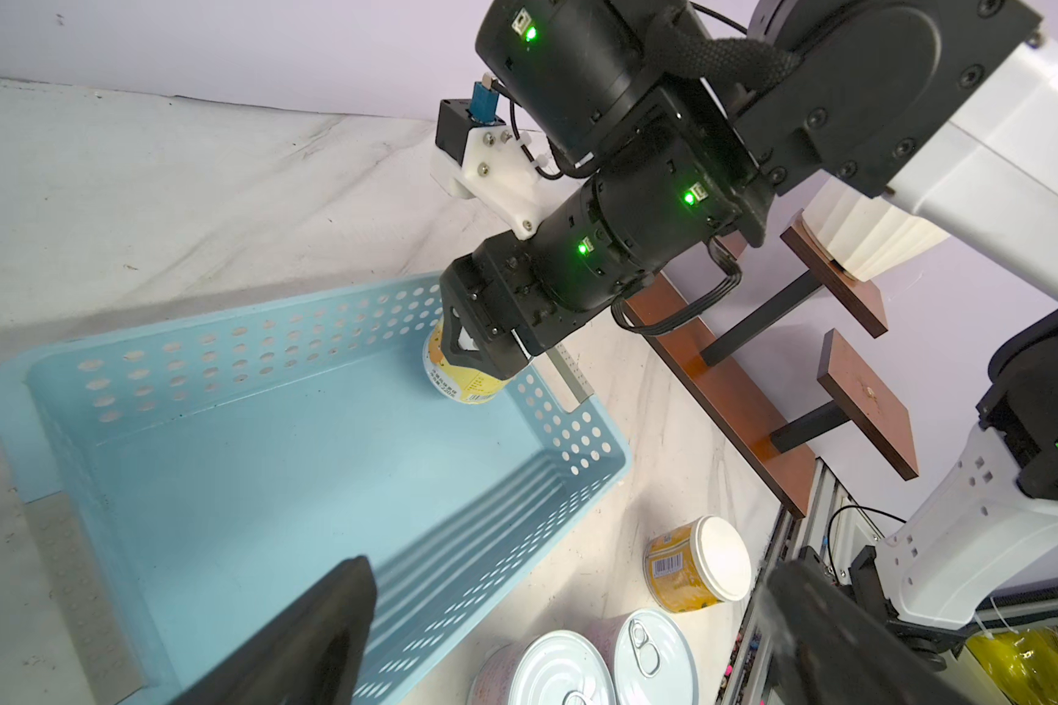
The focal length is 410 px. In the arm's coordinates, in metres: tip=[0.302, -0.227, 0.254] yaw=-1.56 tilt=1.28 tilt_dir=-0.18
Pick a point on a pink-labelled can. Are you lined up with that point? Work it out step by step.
Pink-labelled can: at (543, 680)
Where the gripper would land if lowered vertically: (398, 675)
Error right in the picture ≈ 0.090 m
Error up in the picture ≈ 0.005 m
Picture right, in the arm's axes = (cos(yaw), sin(yaw)) = (cos(-1.56), sin(-1.56)) = (0.011, -1.000)
Picture up, in the arm's axes = (-sin(yaw), cos(yaw)) = (1.000, 0.011)
Move = error right · picture right + error up · picture up = 0.090 · (0.011, -1.000) + 0.005 · (1.000, 0.011) = (0.006, -0.090) m
New position = tip + move = (0.302, -0.227) + (0.006, -0.090) = (0.308, -0.317) m
Length of the move = √(0.006² + (-0.090)²) = 0.090 m
Lined up (within 0.02 m)? 0.090 ≥ 0.02, so no
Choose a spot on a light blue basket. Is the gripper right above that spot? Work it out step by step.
Light blue basket: at (250, 443)
Where the gripper would land if lowered vertically: (398, 675)
Error right in the picture ≈ -0.113 m
Error up in the picture ≈ 0.117 m
Picture right, in the arm's axes = (cos(yaw), sin(yaw)) = (cos(-1.56), sin(-1.56)) = (0.011, -1.000)
Picture up, in the arm's axes = (-sin(yaw), cos(yaw)) = (1.000, 0.011)
Move = error right · picture right + error up · picture up = -0.113 · (0.011, -1.000) + 0.117 · (1.000, 0.011) = (0.116, 0.114) m
New position = tip + move = (0.302, -0.227) + (0.116, 0.114) = (0.418, -0.113) m
Length of the move = √(0.116² + 0.114²) = 0.163 m
Lined up (within 0.02 m)? 0.163 ≥ 0.02, so no
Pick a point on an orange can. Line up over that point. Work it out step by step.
Orange can: at (698, 571)
Where the gripper would land if lowered vertically: (398, 675)
Error right in the picture ≈ 0.231 m
Error up in the picture ≈ 0.084 m
Picture right, in the arm's axes = (cos(yaw), sin(yaw)) = (cos(-1.56), sin(-1.56)) = (0.011, -1.000)
Picture up, in the arm's axes = (-sin(yaw), cos(yaw)) = (1.000, 0.011)
Move = error right · picture right + error up · picture up = 0.231 · (0.011, -1.000) + 0.084 · (1.000, 0.011) = (0.087, -0.230) m
New position = tip + move = (0.302, -0.227) + (0.087, -0.230) = (0.389, -0.457) m
Length of the move = √(0.087² + (-0.230)²) = 0.246 m
Lined up before the move (within 0.02 m)? 0.246 ≥ 0.02, so no
